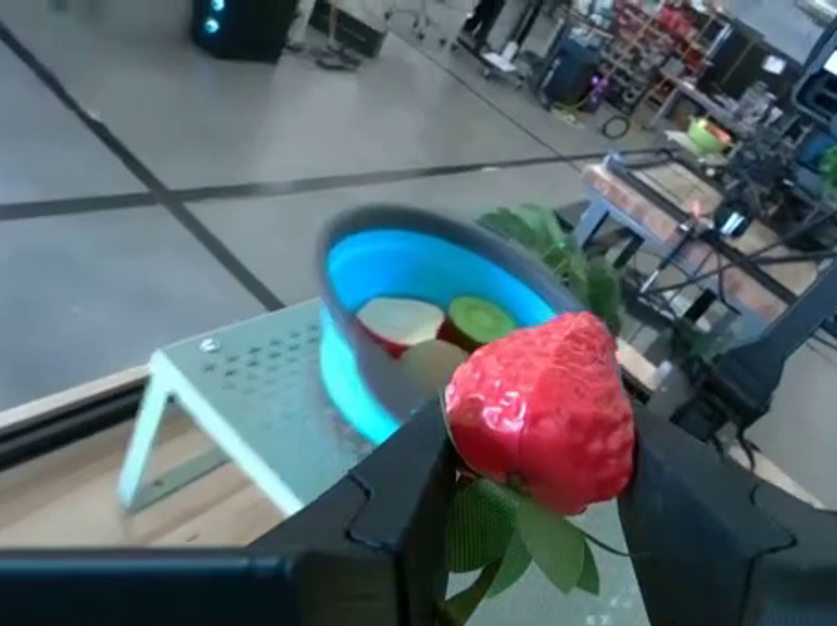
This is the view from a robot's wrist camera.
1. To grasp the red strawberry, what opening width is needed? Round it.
Approximately 0.03 meters.
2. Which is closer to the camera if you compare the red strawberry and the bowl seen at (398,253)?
The red strawberry is nearer the lens.
